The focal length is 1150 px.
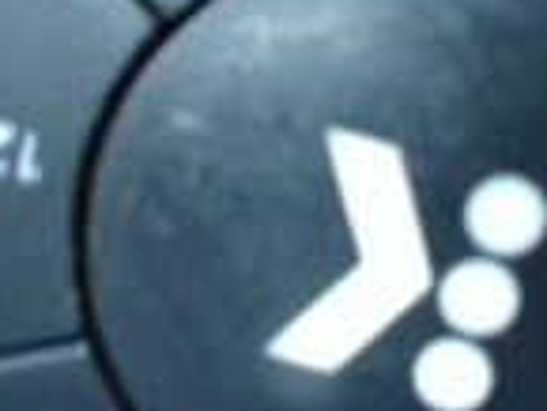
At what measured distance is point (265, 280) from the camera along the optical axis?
0.070m

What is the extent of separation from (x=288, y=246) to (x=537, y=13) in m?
0.020

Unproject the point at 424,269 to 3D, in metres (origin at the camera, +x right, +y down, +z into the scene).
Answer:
(0.009, 0.004, 0.067)

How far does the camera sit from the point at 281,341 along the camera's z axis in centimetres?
7.1

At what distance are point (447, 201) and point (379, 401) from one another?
1.3 cm

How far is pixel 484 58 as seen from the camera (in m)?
0.063

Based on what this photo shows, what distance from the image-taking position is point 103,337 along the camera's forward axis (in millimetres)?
72

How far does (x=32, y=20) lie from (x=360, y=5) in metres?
0.019

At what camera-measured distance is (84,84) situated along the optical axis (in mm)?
68

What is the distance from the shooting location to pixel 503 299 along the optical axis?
2.64 inches

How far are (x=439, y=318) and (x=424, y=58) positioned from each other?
16mm

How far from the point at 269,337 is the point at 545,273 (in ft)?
0.056

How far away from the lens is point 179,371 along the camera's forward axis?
0.072m

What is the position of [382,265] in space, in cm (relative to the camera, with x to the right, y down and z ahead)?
(0.6, 0.4, 6.8)

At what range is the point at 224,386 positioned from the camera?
7.2cm

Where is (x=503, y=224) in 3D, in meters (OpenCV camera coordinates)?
(0.013, 0.001, 0.066)

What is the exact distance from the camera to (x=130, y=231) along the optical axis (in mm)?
70
